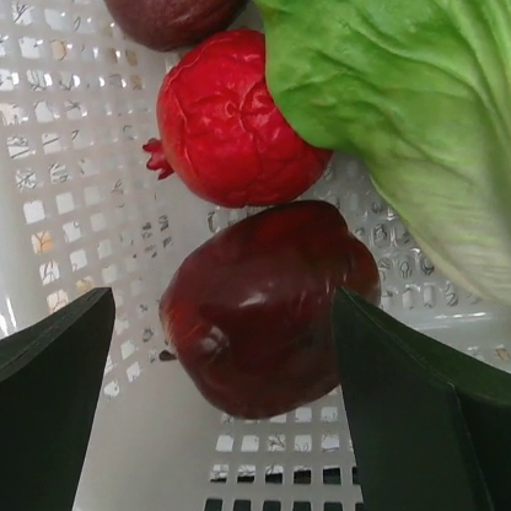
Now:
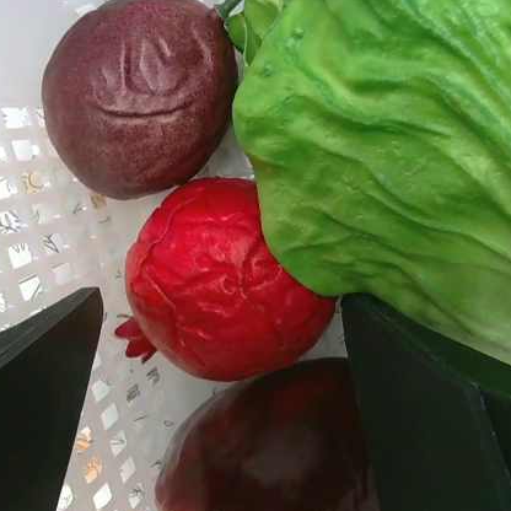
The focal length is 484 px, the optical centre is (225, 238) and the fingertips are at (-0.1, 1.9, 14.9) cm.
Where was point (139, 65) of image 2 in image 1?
out of view
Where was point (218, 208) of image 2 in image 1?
[237, 47]
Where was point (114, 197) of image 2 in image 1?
[149, 43]
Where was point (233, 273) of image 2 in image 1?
[236, 100]
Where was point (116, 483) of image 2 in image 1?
[127, 292]
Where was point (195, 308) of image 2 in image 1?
[200, 123]
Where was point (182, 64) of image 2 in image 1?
out of view
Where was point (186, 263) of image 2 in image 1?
[203, 85]
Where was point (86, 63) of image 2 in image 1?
out of view
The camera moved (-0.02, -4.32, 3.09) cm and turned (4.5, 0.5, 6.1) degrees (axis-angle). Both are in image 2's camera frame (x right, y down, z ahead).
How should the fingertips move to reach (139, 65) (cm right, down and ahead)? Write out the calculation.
Match in image 1: out of view, so can't triangulate
Depth ≈ 13.1 cm
Right of the camera = (x − centre x) × depth ÷ focal length = (139 − 225) × 13.1 ÷ 484 = -2.3 cm
Down from the camera = (y − centre y) × depth ÷ focal length = (65 − 238) × 13.1 ÷ 484 = -4.7 cm
Offset = (right, down, depth) − fingertips = (-2.3, -4.7, 13.1) − (-0.1, 1.9, 14.9) = (-2.2, -6.6, -1.8) cm
If I closed now, would that point be between the fingertips? no
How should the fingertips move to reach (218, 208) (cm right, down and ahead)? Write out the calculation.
Match in image 1: (237, 47)
Lens distortion: small
With the camera's turn undone = (237, 47) rotated by (-4.5, -0.5, -6.1) degrees = (215, 90)
Parallax in y = 90 − 208 = -118 px
Pixels from centre = 90 − 238 = -148 px
Depth = (focal length × move down − pixels from centre × move ahead) ÷ parallax = (484 × (-4.32) − (-148) × 3.09) ÷ (-118) = (-2090.88 − (-457.32)) ÷ (-118) = -1633.56 ÷ (-118) = 13.8 cm
Right of the camera = (x − centre x) × depth ÷ focal length = (218 − 225) × 13.8 ÷ 484 = -0.2 cm
Down from the camera = (y − centre y) × depth ÷ focal length = (208 − 238) × 13.8 ÷ 484 = -0.9 cm
Offset = (right, down, depth) − fingertips = (-0.2, -0.9, 13.8) − (-0.1, 1.9, 14.9) = (-0.1, -2.8, -1.1) cm
If I closed now, would that point be between the fingertips? no
